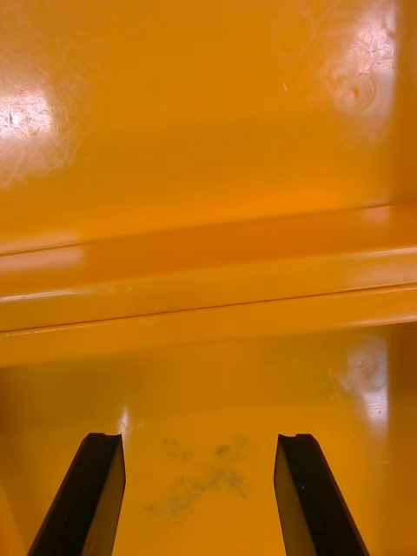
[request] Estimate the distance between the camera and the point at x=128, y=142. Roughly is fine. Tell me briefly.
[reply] Approximately 17 centimeters.
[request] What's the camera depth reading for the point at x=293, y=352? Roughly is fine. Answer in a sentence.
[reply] Its depth is about 21 centimeters.
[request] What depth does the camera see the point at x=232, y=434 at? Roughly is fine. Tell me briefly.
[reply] About 22 centimeters from the camera.
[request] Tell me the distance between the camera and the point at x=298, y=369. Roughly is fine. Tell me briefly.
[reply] Roughly 21 centimeters.
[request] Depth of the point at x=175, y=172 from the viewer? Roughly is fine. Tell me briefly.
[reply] Looks like 17 centimeters.
